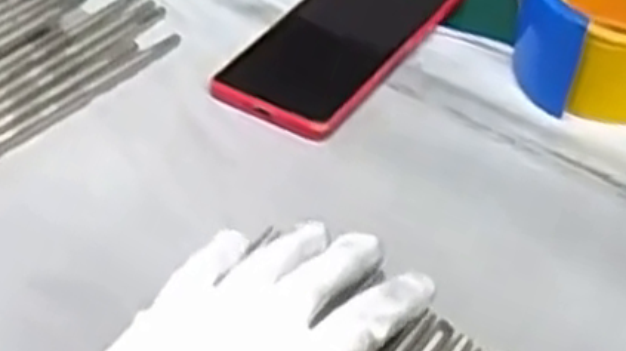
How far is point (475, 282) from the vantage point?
467mm

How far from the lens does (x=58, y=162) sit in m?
0.524

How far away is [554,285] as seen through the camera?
1.524ft

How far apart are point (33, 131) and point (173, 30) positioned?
106mm

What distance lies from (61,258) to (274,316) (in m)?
0.122

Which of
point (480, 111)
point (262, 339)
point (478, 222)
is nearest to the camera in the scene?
point (262, 339)

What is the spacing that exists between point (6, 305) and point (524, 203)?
243 mm

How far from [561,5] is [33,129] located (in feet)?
0.907

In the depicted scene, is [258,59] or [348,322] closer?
[348,322]

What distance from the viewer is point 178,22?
1.991 feet

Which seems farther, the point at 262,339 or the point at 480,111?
the point at 480,111

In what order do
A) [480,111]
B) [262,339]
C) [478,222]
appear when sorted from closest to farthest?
[262,339], [478,222], [480,111]

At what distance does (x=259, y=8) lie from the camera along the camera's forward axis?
62.5cm

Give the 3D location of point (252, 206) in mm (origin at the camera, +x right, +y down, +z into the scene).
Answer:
(-29, 15, 499)

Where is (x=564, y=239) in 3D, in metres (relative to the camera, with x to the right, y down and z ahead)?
(0.116, 0.029, 0.483)

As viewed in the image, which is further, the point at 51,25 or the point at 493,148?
the point at 51,25

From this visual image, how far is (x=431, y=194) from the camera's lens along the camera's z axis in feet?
1.658

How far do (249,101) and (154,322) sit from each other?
166mm

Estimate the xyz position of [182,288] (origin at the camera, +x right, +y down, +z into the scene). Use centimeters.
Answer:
(-5.4, 4.6, 43.5)

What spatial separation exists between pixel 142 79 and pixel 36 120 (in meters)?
0.061

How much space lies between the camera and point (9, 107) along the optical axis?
1.813 feet

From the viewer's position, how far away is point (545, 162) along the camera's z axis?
20.42 inches

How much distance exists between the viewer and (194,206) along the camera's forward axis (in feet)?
1.640
